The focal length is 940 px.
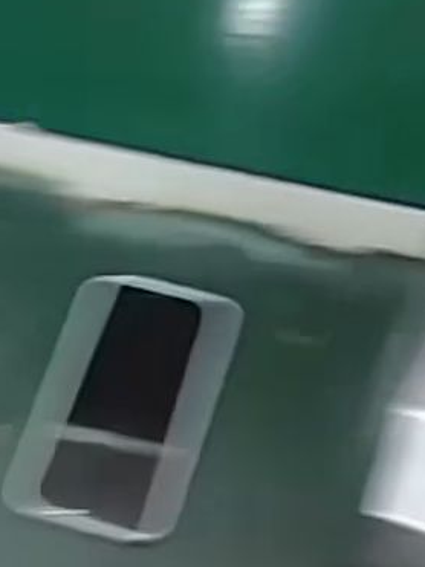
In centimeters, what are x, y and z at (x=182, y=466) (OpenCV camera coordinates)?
(-1.5, 9.2, 46.9)

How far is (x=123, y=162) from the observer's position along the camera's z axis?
57.6cm

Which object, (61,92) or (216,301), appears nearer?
(216,301)

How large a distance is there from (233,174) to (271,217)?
36 mm

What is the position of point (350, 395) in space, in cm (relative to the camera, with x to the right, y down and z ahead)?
(7.1, 5.8, 49.3)

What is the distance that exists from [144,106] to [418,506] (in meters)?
0.423

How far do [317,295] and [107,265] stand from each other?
0.382 ft

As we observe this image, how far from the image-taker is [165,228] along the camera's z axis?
1.783 ft

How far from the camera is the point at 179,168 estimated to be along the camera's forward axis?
0.574 m

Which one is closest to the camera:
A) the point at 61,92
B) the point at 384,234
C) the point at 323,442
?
the point at 323,442

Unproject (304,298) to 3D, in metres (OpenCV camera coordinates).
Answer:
(0.049, 0.009, 0.519)

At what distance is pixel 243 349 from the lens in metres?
0.503

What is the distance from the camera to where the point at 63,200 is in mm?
552

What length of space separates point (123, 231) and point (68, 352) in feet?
0.262

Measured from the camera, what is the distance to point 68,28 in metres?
0.688

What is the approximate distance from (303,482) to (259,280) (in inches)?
4.43

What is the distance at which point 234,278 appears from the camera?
52.5cm

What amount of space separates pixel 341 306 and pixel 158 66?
29.6cm

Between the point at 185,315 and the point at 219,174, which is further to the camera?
the point at 219,174

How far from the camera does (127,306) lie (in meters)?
0.521

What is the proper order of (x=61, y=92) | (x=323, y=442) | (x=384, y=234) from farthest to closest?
(x=61, y=92), (x=384, y=234), (x=323, y=442)

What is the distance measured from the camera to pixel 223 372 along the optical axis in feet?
1.627
